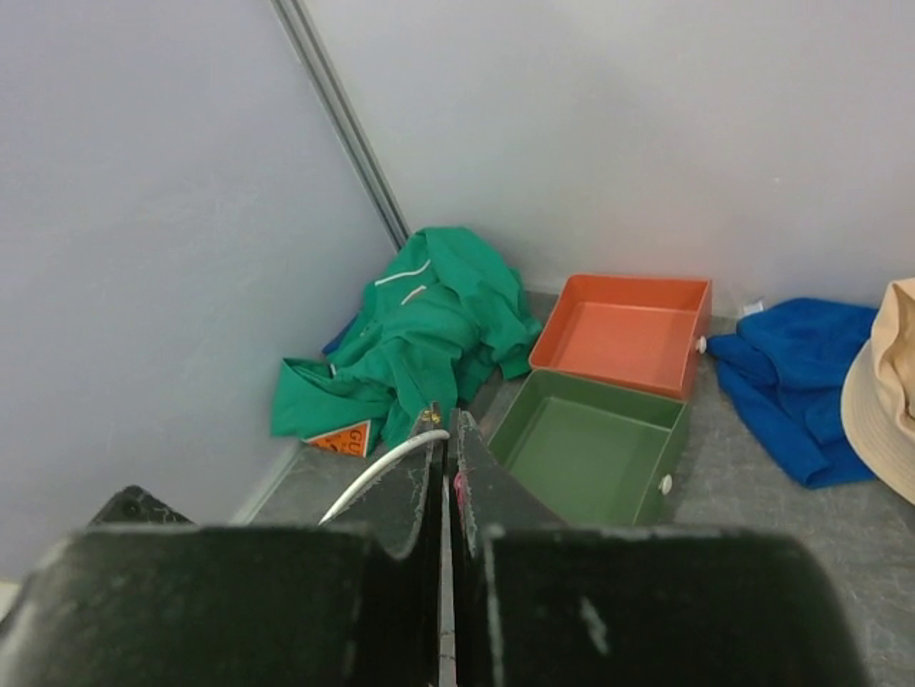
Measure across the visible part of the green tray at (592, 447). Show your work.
Real size ≈ 20.7 cm
Opposite edges: (496, 432), (671, 472)
Size in pixels = √((671 − 496)² + (472 − 432)²) = 180 px
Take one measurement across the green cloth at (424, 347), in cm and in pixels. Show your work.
Real size ≈ 32.5 cm
Opposite edges: (342, 427), (506, 268)
Size in pixels = √((506 − 342)² + (427 − 268)²) = 228 px
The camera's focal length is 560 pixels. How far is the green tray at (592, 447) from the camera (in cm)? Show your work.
Depth = focal length × real size / size in pixels = 560 × 20.7 / 180 = 64.4 cm
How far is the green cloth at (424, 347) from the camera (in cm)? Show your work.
Depth = focal length × real size / size in pixels = 560 × 32.5 / 228 = 79.8 cm
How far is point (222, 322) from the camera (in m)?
0.794
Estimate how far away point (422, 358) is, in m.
0.712
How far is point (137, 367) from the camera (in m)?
0.710
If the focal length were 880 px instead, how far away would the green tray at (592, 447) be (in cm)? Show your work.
Depth = focal length × real size / size in pixels = 880 × 20.7 / 180 = 101.2 cm
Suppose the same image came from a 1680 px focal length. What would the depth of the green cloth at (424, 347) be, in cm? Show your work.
Depth = focal length × real size / size in pixels = 1680 × 32.5 / 228 = 239.5 cm
